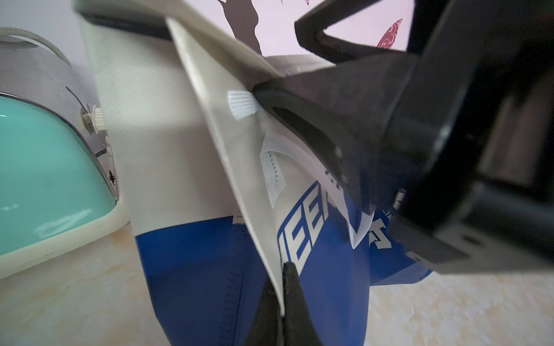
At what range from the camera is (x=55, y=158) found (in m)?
0.181

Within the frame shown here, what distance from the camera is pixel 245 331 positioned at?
0.306 feet

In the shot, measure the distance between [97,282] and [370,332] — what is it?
13.52 inches

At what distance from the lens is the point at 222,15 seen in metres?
0.350

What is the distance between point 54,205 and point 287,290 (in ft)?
0.885

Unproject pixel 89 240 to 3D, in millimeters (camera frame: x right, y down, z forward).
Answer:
(-238, 88, 243)

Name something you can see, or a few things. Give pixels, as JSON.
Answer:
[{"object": "takeout bag", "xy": [167, 150]}]

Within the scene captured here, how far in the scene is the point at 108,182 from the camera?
0.239 meters

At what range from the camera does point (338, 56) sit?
11.1cm

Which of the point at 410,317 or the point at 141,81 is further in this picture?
the point at 410,317

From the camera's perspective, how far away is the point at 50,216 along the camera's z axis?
0.674 feet

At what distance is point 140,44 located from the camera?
0.066 meters

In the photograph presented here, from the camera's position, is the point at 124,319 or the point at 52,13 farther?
the point at 52,13

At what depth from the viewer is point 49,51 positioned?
0.771ft

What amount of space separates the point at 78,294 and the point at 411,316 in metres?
0.424

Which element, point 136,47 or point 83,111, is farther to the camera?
point 83,111

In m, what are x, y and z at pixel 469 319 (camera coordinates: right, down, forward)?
(0.289, 0.219, 0.294)
